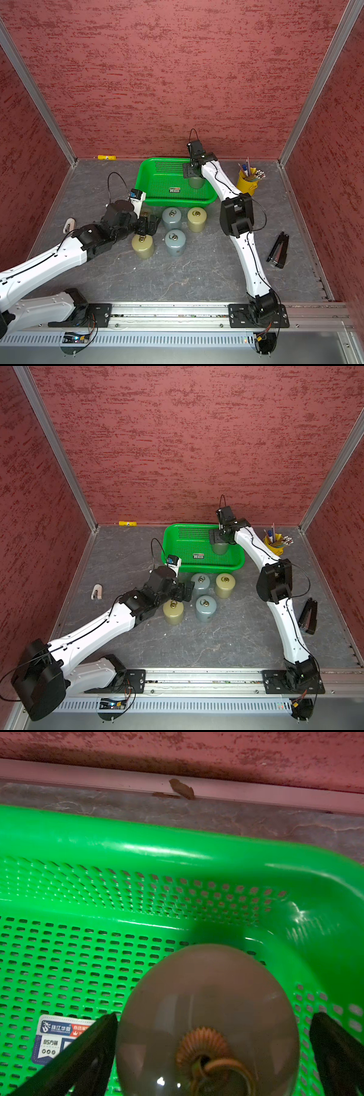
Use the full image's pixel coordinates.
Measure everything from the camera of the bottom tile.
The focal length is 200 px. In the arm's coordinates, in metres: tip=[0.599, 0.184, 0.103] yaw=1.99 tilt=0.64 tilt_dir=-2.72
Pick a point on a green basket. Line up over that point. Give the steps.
Green basket: pixel (143, 839)
Spot straight below the gripper: (211, 1026)
Error right in the picture ≈ -0.030 m
Error up in the picture ≈ 0.077 m
Picture right, in the arm's axes = (cos(yaw), sin(yaw)) = (cos(1.99), sin(1.99)) = (-0.407, 0.913)
Picture up, in the arm's axes = (-sin(yaw), cos(yaw)) = (-0.913, -0.407)
Move = error right × picture right + error up × picture up = -0.030 × (-0.407, 0.913) + 0.077 × (-0.913, -0.407) = (-0.058, -0.059) m
New position = tip + move = (0.599, 0.184) + (-0.058, -0.059) = (0.541, 0.125) m
Length of the move = √((-0.058)² + (-0.059)²) = 0.083 m
Lined up already (within 0.02 m)? 0.083 ≥ 0.02, so no
